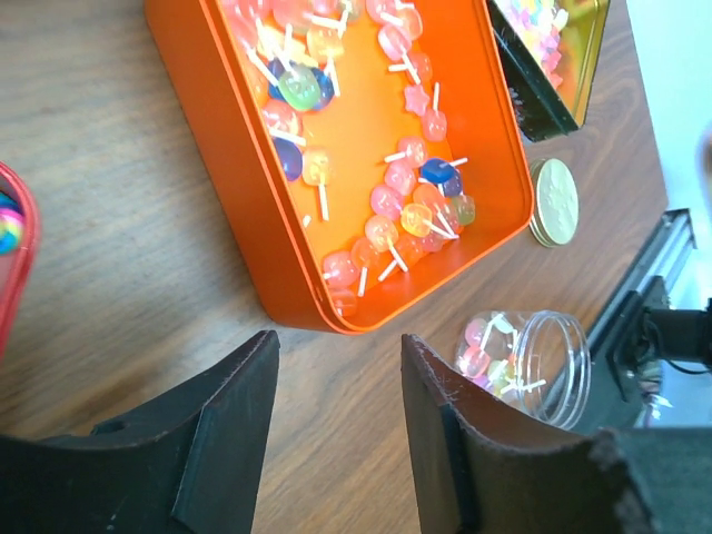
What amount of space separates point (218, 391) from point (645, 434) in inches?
3.13

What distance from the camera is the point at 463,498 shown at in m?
0.065

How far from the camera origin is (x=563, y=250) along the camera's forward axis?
43.7 centimetres

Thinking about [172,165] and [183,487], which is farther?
[172,165]

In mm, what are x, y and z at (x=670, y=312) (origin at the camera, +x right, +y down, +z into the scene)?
(372, 50, 519)

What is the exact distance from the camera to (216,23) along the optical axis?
162 millimetres

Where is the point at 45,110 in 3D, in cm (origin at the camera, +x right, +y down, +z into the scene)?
(-12.5, -6.3, 16.9)

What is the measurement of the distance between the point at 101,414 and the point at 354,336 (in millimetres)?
134

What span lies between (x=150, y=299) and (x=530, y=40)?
0.379 metres

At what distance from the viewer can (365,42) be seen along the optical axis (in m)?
0.272

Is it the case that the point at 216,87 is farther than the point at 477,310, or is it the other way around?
the point at 477,310

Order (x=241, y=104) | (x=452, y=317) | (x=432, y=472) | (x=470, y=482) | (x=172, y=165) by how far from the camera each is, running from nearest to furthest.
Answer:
(x=470, y=482) → (x=432, y=472) → (x=241, y=104) → (x=172, y=165) → (x=452, y=317)

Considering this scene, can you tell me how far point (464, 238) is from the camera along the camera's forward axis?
1.008ft

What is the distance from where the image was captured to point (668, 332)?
50.5 cm

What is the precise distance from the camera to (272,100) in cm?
22.6

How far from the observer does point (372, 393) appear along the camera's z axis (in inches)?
10.56

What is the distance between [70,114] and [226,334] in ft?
0.375
